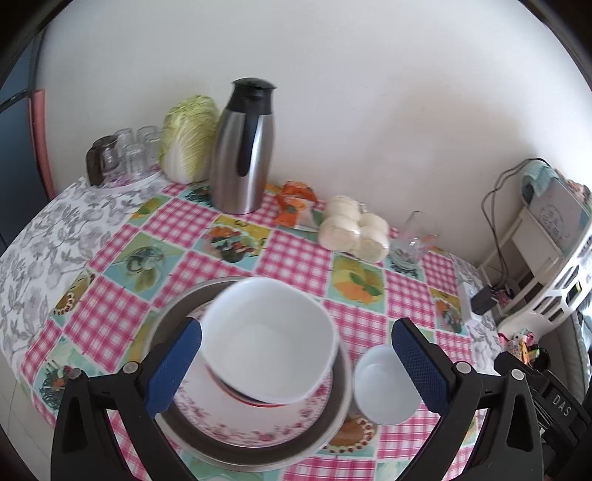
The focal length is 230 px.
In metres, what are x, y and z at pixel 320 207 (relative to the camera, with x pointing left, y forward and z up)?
(-0.063, 0.551, 0.115)

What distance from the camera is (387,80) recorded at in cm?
37.5

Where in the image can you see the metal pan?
(259,450)

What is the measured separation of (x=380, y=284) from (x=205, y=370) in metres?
0.346

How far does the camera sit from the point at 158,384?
62mm

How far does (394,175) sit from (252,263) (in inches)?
16.92

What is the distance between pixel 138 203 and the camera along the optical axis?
417 millimetres

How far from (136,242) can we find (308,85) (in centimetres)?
50.1

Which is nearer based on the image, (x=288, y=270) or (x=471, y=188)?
(x=288, y=270)

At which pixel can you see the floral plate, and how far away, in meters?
(259, 422), 0.191 meters

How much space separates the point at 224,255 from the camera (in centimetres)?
38.3

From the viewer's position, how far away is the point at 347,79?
1.302 feet

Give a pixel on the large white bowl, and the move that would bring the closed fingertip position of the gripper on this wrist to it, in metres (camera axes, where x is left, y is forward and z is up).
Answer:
(270, 339), offset (0.026, 0.103, -0.057)

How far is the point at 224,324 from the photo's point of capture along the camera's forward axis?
0.204 m

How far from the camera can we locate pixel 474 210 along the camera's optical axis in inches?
20.64

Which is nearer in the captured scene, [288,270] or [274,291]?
[274,291]

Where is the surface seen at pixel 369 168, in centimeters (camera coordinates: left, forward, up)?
(-19.4, 54.0, 22.5)

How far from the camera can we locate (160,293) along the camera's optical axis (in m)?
0.300

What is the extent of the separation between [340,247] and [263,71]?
0.458 meters

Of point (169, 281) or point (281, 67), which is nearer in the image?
point (169, 281)
